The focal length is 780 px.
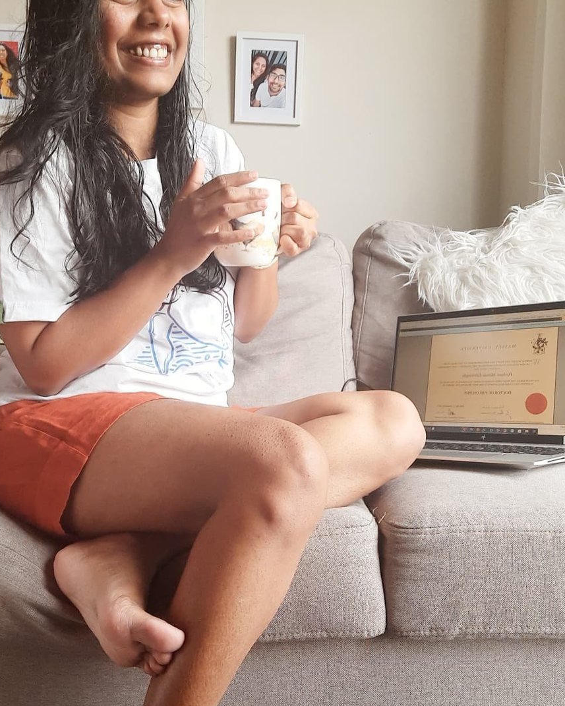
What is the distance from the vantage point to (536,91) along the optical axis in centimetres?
208

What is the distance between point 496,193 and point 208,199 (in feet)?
5.21

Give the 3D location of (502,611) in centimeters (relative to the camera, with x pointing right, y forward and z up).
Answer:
(27, 97, -32)

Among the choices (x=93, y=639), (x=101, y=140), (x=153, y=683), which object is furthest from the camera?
(x=101, y=140)

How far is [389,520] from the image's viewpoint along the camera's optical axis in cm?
101

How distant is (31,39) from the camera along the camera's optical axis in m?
1.15

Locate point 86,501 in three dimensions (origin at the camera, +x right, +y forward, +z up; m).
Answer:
(-0.23, 0.90, -0.17)

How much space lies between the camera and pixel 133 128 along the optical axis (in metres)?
1.22

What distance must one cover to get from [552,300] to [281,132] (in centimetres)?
102

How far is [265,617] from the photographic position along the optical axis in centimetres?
79

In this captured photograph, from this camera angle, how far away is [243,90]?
219 cm

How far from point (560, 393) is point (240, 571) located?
797mm

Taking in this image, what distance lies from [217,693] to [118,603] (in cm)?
13

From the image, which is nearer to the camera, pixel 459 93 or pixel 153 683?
pixel 153 683

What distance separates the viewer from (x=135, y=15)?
3.71 feet

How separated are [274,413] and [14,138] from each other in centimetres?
54

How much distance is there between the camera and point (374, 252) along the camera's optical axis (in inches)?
69.2

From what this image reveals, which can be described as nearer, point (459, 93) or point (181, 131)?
point (181, 131)

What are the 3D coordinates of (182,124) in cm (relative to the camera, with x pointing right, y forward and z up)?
(-16, 126, 37)

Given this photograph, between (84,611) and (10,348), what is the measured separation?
371mm

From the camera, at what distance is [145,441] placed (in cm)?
88

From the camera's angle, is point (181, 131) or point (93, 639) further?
point (181, 131)

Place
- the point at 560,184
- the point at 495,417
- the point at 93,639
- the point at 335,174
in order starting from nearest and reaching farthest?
1. the point at 93,639
2. the point at 495,417
3. the point at 560,184
4. the point at 335,174
